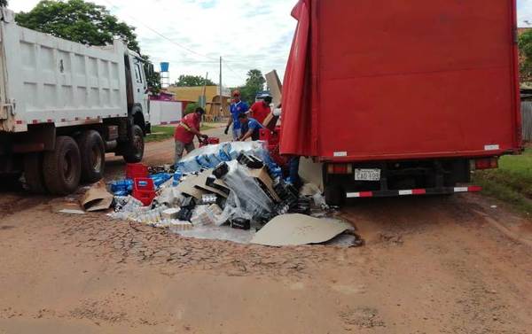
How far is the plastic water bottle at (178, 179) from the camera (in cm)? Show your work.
Endpoints: (179, 170), (173, 186)
True size ≈ 25.8 cm
Apparent size = √((179 − 173)² + (186 − 170)²) = 17 px
Focal length ≈ 500 px
Distance from the camera = focal length × true size ÷ apparent size = 500 × 25.8 ÷ 17 = 758.8 cm
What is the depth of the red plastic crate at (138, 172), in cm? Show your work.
Endpoints: (125, 171), (149, 171)
True size ≈ 39.9 cm
Apparent size = 149 − 125 = 24 px
Distance from the camera = focal length × true size ÷ apparent size = 500 × 39.9 ÷ 24 = 831.2 cm
